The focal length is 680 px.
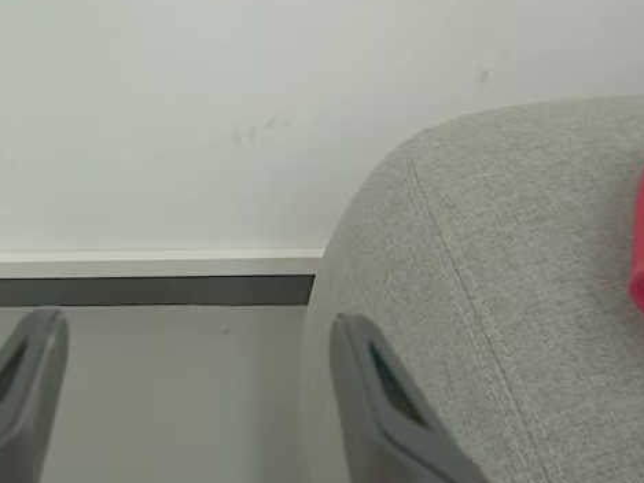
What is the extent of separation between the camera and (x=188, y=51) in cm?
55.8

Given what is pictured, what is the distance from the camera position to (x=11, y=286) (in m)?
0.672

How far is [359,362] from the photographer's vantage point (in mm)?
95

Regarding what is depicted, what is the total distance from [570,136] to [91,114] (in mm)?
408

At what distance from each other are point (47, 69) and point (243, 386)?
1.111 ft

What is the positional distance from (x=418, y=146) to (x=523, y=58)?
290mm

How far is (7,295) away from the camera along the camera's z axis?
2.216ft

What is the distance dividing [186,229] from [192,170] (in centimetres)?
6.8

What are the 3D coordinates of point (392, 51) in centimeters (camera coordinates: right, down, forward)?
(5.4, -15.8, 58.4)

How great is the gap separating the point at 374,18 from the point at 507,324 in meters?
0.384

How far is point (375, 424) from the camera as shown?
0.275 ft

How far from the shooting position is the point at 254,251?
0.686 metres

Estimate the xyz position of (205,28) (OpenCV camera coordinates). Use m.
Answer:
(-0.097, -0.175, 0.550)

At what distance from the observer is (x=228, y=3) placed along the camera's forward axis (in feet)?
1.775

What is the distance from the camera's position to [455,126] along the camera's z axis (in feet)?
1.206

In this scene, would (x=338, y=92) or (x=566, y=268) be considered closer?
(x=566, y=268)

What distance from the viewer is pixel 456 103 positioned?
2.023 feet

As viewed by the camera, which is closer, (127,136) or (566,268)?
(566,268)

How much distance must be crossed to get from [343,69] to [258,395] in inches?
11.99

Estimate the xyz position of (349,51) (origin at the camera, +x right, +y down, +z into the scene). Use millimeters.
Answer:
(19, -158, 579)
